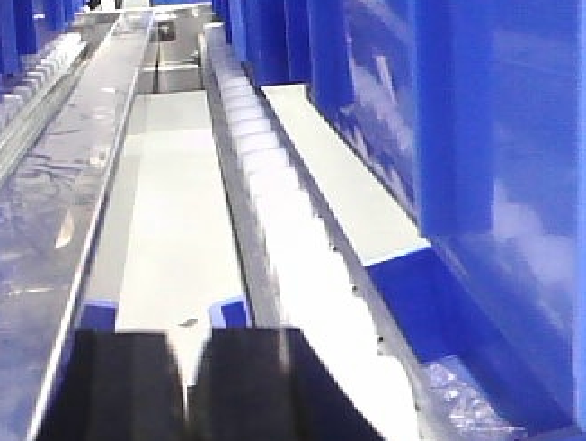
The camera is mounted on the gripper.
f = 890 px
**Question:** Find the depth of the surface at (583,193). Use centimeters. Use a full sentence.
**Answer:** Looking through the camera, the surface at (583,193) is about 18 centimeters away.

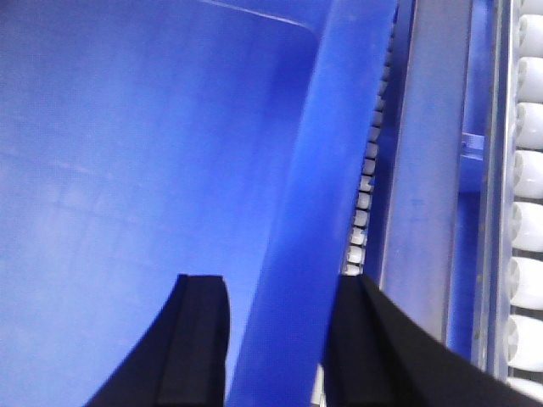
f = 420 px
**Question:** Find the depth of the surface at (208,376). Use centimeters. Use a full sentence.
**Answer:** Looking through the camera, the surface at (208,376) is about 8 centimeters away.

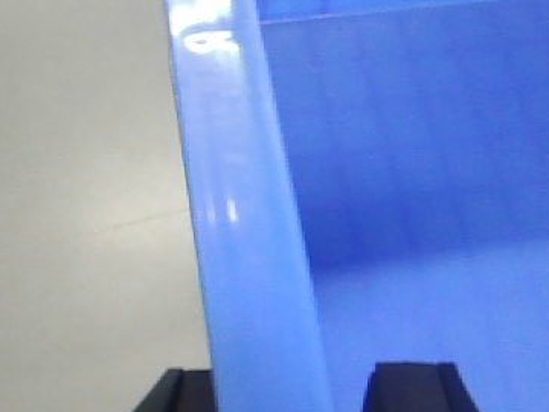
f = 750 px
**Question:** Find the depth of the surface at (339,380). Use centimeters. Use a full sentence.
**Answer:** Looking through the camera, the surface at (339,380) is about 27 centimeters away.

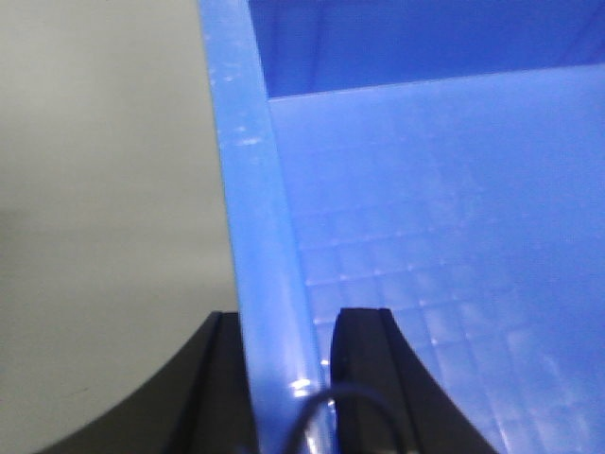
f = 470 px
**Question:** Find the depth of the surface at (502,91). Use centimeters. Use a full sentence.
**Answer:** Looking through the camera, the surface at (502,91) is about 33 centimeters away.

